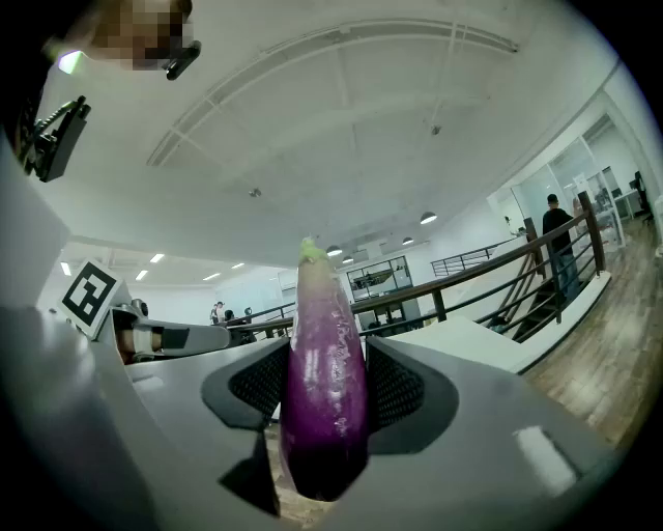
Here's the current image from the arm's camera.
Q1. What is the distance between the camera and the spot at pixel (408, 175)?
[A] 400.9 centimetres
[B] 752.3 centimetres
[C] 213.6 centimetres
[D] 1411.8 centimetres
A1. A

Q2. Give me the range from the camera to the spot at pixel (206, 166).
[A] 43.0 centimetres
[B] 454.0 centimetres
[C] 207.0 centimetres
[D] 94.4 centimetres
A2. C

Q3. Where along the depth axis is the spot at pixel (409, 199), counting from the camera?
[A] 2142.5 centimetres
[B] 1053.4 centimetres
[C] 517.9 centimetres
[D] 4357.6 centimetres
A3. C

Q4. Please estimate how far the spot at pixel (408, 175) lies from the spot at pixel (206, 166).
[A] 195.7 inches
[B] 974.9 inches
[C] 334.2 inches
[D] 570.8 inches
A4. A

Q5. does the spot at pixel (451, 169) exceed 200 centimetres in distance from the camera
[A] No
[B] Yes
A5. B

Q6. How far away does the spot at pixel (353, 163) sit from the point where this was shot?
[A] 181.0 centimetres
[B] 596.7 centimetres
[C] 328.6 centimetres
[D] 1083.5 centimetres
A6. C

